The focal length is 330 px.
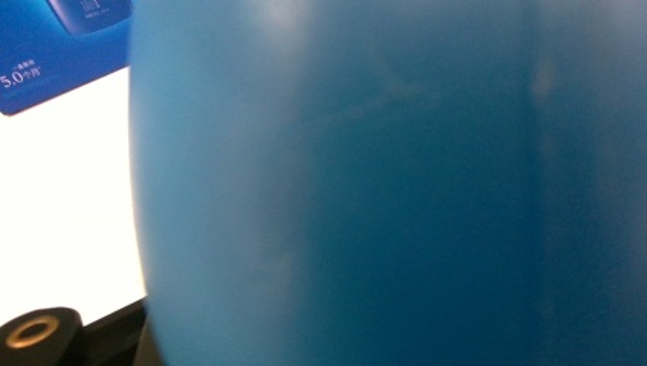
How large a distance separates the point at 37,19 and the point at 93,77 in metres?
0.066

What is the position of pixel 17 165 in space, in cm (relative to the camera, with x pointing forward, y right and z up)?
(28.2, -26.2, 1.6)

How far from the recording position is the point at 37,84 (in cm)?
32.5

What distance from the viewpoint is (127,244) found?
0.228 metres

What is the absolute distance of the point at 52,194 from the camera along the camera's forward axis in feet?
0.854

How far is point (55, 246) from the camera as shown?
0.758 ft

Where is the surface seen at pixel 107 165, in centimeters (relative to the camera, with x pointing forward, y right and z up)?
(27.6, -18.0, 1.5)

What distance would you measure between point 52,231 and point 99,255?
50 millimetres

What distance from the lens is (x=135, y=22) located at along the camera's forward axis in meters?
0.343

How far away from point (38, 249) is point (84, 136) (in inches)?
4.53

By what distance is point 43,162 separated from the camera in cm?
28.3

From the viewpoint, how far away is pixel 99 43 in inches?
13.31

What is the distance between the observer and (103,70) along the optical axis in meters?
0.355

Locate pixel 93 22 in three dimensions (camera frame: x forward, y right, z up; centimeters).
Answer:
(32.4, -22.5, 16.0)

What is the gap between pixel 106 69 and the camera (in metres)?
0.355

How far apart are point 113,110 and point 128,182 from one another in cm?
10.4
